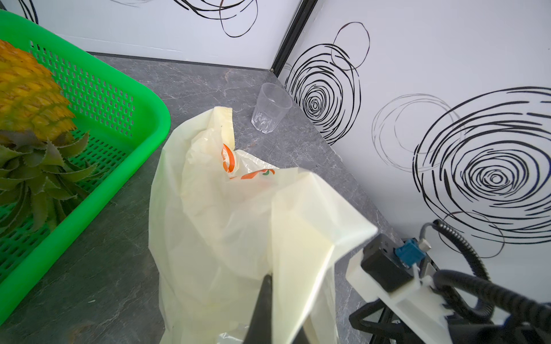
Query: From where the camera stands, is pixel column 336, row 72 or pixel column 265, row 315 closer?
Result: Pixel column 265, row 315
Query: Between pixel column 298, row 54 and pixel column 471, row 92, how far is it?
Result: 19.7 inches
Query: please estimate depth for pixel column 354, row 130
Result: 24.7 inches
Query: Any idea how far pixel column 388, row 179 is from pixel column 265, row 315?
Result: 25.0 inches
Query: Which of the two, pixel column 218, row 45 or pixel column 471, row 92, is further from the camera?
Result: Pixel column 218, row 45
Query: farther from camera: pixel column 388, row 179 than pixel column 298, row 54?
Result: Nope
